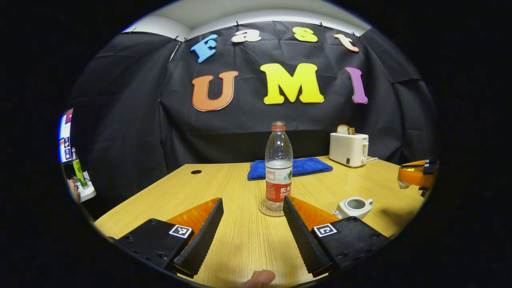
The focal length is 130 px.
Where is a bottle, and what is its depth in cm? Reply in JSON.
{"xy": [278, 151], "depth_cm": 24.0}
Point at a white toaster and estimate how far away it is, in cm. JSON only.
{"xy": [349, 145], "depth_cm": 44.7}
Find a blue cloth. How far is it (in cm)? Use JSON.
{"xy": [308, 166], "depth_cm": 47.2}
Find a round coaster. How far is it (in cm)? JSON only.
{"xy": [271, 213], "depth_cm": 23.6}
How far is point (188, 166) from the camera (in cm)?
61.5
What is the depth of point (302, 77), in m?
0.585
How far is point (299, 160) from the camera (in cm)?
55.4
